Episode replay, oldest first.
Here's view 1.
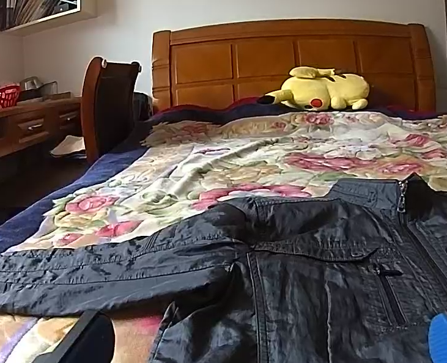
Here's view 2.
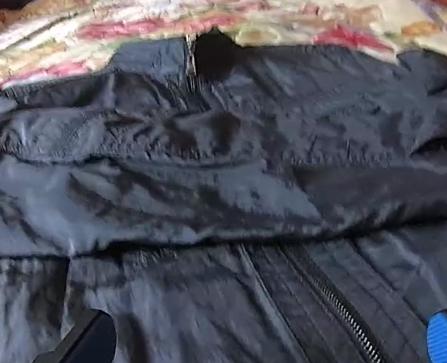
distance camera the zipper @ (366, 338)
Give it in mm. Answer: 147 millimeters
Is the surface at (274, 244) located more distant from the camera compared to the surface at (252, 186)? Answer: no
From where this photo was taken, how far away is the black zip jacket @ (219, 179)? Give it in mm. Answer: 257 millimeters
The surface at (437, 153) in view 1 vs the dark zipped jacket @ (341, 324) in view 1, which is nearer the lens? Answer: the dark zipped jacket @ (341, 324) in view 1
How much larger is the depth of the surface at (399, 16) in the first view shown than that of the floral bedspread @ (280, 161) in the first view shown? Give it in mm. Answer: 790 millimeters
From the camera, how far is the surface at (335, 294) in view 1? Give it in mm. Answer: 322 millimeters
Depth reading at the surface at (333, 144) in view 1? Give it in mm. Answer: 1137 millimeters
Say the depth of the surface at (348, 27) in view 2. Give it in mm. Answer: 633 millimeters
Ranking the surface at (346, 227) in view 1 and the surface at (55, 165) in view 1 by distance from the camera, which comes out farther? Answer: the surface at (55, 165) in view 1
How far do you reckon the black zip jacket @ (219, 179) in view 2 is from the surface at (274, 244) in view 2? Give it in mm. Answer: 68 millimeters
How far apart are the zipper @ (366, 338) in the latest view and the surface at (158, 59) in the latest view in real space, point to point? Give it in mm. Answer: 377 millimeters
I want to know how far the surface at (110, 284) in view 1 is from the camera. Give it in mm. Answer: 371 millimeters
